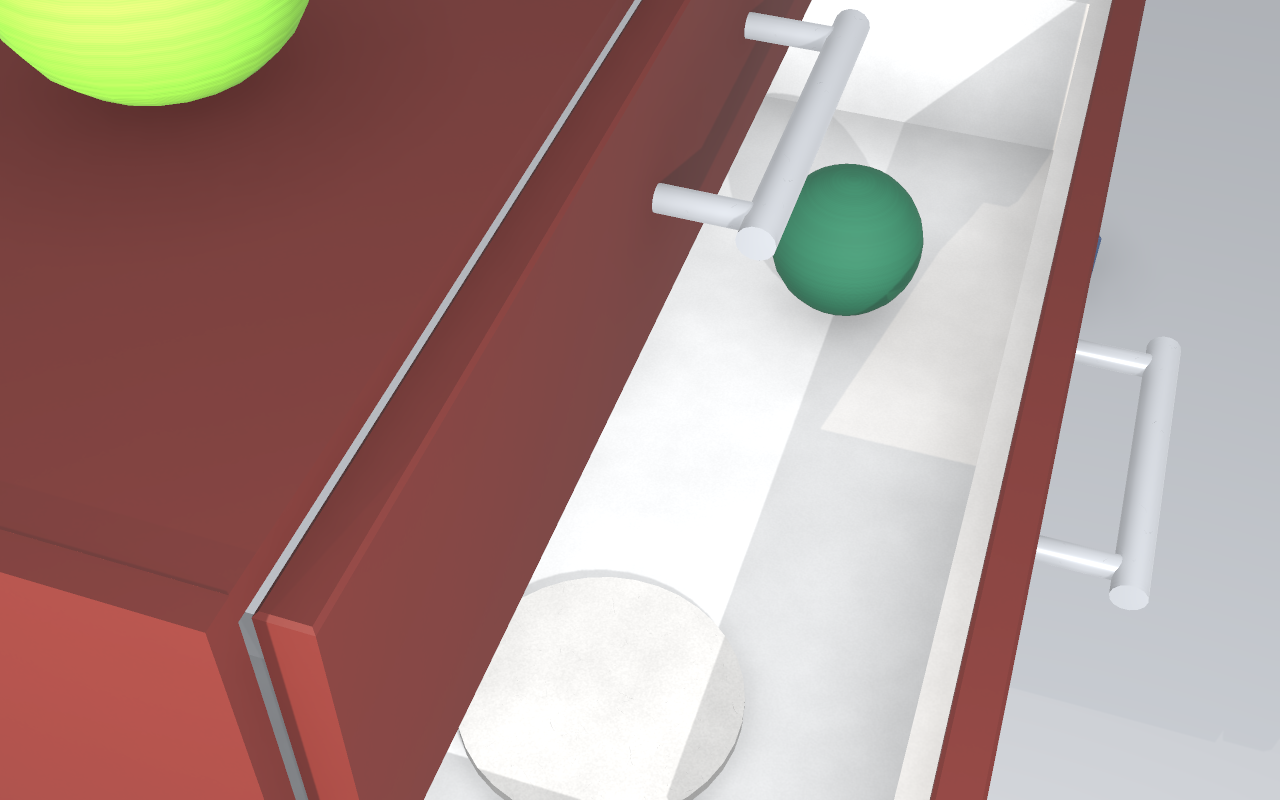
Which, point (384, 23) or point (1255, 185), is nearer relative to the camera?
point (384, 23)

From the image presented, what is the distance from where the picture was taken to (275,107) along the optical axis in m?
0.340

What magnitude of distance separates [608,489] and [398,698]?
229mm

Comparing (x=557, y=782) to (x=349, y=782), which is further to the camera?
(x=557, y=782)

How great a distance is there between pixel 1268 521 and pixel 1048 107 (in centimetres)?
20.2

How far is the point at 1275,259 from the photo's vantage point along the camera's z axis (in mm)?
777

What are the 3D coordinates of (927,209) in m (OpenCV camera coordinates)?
(0.119, -0.079, 0.629)

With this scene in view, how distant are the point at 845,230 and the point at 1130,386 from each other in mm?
238

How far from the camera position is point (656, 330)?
22.79 inches

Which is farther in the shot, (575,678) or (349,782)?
(575,678)

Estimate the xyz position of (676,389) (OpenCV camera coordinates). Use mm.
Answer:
(13, -4, 557)

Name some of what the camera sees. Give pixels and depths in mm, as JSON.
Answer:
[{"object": "coaster", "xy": [606, 697], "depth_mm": 460}]

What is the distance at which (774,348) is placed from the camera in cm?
57.2

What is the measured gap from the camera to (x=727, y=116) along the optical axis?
46.4 centimetres

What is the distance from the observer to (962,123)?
66.3 cm

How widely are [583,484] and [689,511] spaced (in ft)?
0.126

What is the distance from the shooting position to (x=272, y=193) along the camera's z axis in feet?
1.043

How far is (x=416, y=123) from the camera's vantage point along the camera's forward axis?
33.5 cm
